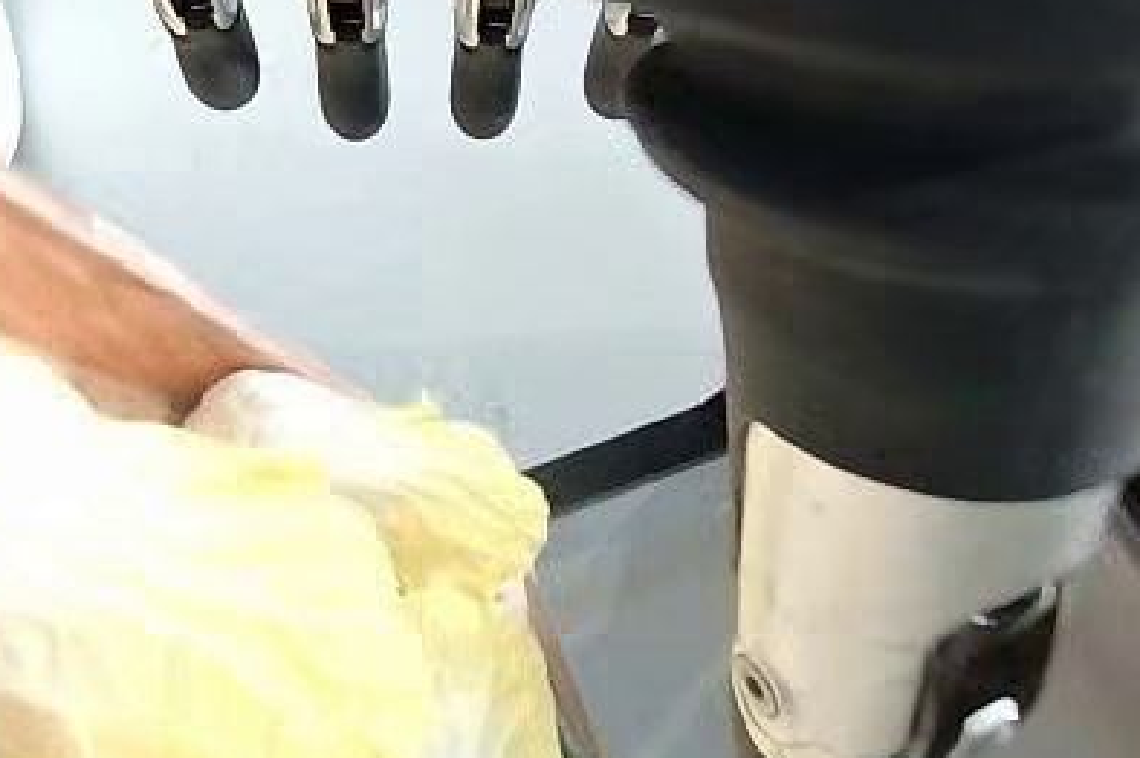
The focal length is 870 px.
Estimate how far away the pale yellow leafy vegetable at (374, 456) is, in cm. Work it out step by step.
Physical span: about 13.8 cm
Edges: (259, 371), (526, 570)
Span in the image = sqrt((526 - 259)^2 + (570 - 371)^2) = 333 px
Depth = focal length * physical span / span in the image = 870 * 13.8 / 333 = 36.1 cm
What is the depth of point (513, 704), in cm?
28.5
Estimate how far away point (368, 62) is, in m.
0.183
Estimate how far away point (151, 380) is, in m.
0.320
